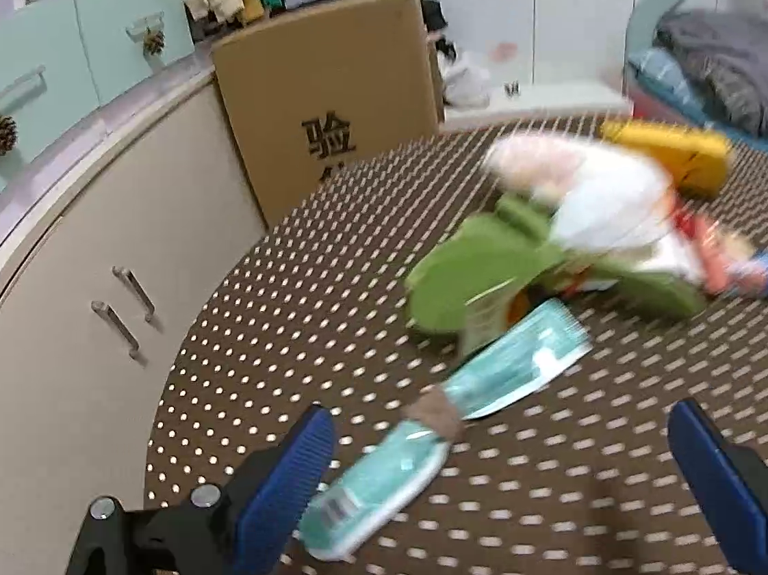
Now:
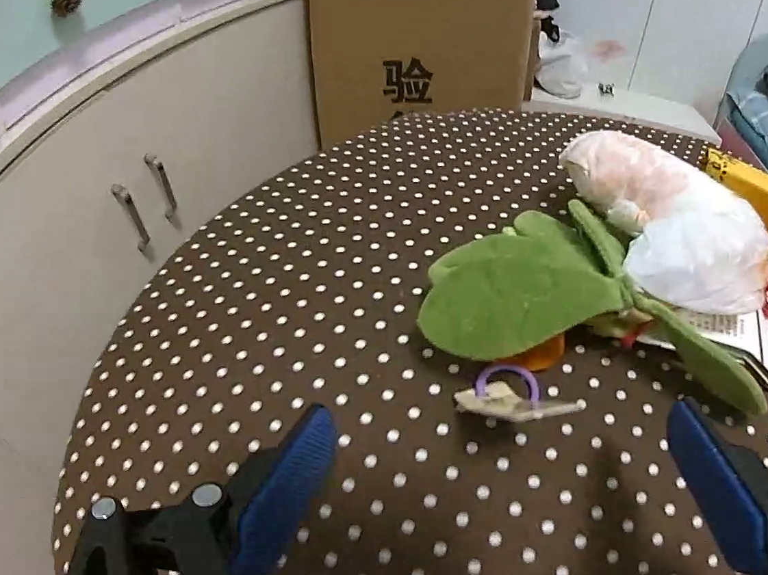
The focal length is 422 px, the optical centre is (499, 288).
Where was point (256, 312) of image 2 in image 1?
[278, 358]
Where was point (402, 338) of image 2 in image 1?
[401, 340]
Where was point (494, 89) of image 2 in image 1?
[409, 118]
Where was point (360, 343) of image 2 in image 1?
[369, 353]
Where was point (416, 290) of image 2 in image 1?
[400, 302]
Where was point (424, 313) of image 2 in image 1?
[415, 312]
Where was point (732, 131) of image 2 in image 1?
[640, 93]
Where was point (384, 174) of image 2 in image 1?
[342, 224]
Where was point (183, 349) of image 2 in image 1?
[225, 404]
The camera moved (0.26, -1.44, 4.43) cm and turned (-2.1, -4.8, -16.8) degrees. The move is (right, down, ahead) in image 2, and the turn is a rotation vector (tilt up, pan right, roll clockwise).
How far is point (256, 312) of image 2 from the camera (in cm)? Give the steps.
Match in image 1: (278, 358)
Lens distortion: too large to triangulate
Estimated depth ≈ 16.4 cm
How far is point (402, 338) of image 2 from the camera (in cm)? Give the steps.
Match in image 1: (401, 340)
Lens distortion: small
With the camera's turn undone = (401, 340) rotated by (2.1, 4.8, 16.8) degrees = (429, 299)
Disparity in y = 299 − 338 = -39 px
Pixels from centre = 299 − 288 = 11 px
Depth = (focal length × move down − pixels from centre × move ahead) / disparity = (422 × (-1.44) − 11 × 4.43) / (-39) = (-607.68 − 48.73) / (-39) = -656.41 / (-39) = 16.8 cm
